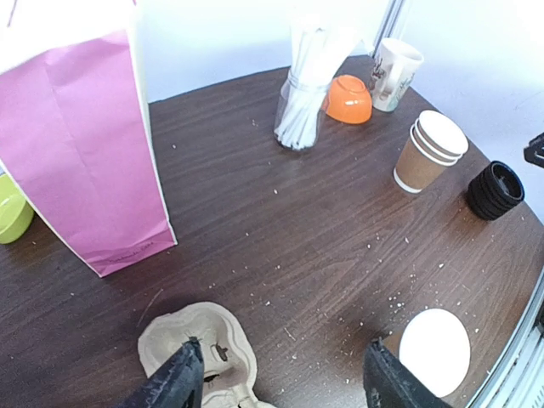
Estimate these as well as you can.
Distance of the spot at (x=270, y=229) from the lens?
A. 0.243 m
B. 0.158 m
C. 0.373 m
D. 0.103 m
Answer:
C
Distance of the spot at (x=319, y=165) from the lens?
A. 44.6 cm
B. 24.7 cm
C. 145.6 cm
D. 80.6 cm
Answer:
A
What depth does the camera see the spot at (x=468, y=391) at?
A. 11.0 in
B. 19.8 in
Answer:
A
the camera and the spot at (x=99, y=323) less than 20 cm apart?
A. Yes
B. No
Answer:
B
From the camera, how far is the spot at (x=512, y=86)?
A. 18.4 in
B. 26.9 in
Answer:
A
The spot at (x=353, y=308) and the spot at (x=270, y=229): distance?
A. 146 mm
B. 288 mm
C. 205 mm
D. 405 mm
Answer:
A
